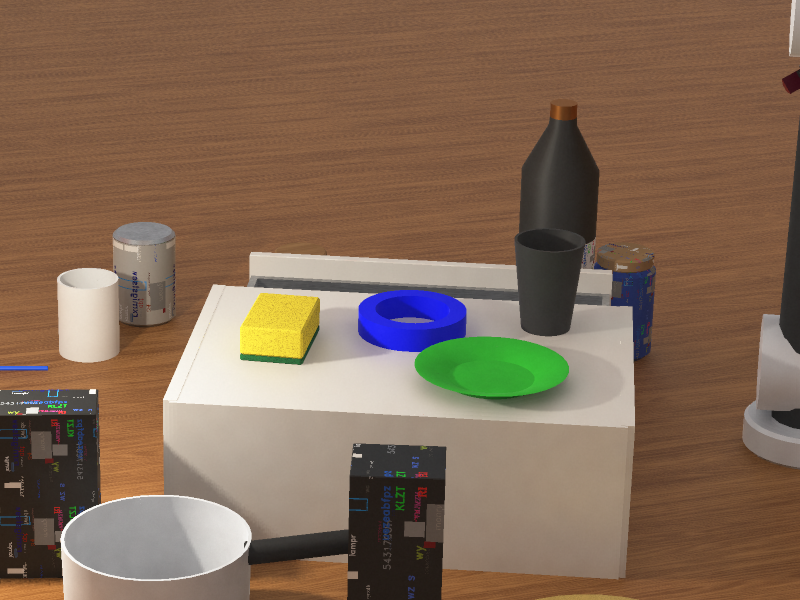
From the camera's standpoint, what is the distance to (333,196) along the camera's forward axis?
333.6cm

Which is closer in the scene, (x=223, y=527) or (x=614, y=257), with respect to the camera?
(x=223, y=527)

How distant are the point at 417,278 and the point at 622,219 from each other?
2.159ft

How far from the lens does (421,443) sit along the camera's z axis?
2.26 meters

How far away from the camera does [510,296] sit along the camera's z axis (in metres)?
2.68

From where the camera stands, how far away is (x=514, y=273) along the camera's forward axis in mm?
2676

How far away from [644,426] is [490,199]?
2.535 feet

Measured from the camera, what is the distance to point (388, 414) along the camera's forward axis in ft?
7.40

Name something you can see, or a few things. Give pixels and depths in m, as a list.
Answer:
- sponge (280, 328): 2.354 m
- mug (88, 314): 2.742 m

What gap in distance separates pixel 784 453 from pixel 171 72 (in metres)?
1.65

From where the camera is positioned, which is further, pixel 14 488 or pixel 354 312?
pixel 354 312

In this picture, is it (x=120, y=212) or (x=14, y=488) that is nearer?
(x=14, y=488)

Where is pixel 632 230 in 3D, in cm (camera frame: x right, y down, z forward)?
(31.3, -9.3, 323.4)

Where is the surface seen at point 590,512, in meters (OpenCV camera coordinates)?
(0.180, 0.201, 2.275)

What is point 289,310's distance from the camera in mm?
2400

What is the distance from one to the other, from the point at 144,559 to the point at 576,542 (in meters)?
0.41

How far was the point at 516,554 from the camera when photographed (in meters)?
2.30

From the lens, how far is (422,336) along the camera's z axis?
2396 millimetres
